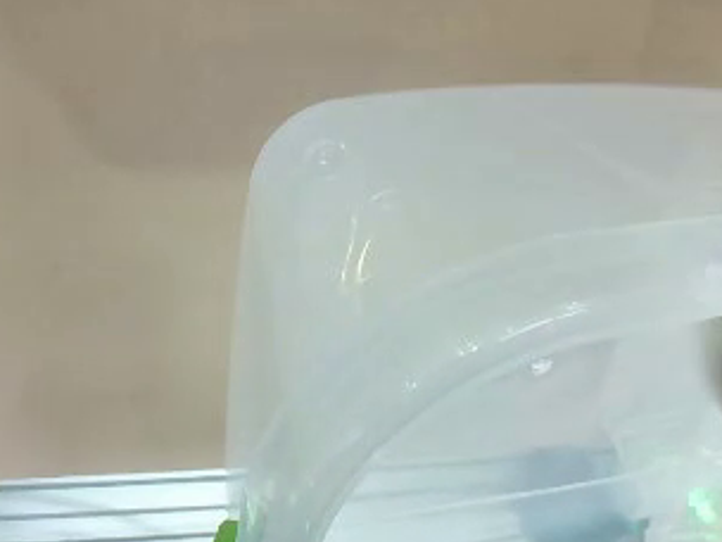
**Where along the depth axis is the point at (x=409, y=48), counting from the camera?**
324 mm

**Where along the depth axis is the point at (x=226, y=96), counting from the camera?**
310 mm

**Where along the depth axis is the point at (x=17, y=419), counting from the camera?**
353 mm

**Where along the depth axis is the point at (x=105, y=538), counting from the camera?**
600 mm

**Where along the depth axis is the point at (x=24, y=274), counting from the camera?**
320 mm

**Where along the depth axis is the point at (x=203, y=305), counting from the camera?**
354 mm

